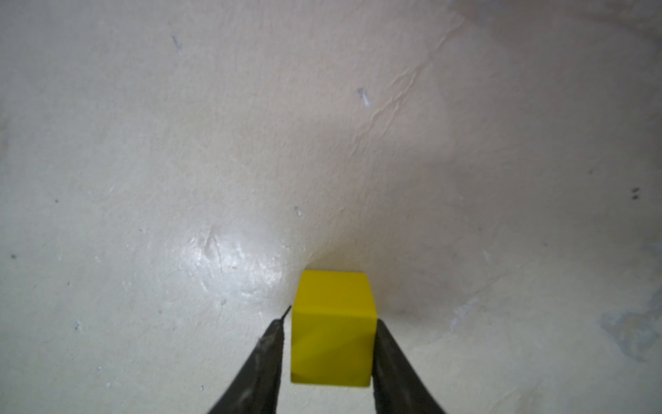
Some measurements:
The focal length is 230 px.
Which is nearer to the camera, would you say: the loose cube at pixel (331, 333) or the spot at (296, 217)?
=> the loose cube at pixel (331, 333)
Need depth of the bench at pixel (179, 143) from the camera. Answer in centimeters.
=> 10.1 cm
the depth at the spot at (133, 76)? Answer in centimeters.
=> 9.7 cm
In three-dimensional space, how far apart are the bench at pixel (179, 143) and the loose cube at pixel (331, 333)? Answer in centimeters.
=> 9.6 cm
